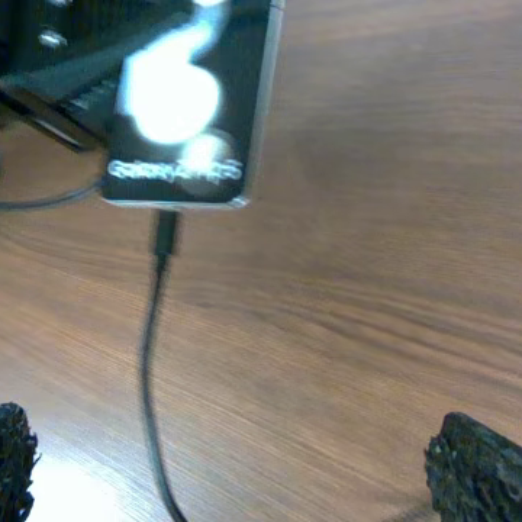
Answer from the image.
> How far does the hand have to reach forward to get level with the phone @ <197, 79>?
13.2cm
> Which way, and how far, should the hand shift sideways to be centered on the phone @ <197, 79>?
left by 1.6cm
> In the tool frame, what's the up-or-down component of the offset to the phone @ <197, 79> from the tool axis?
up by 5.9cm
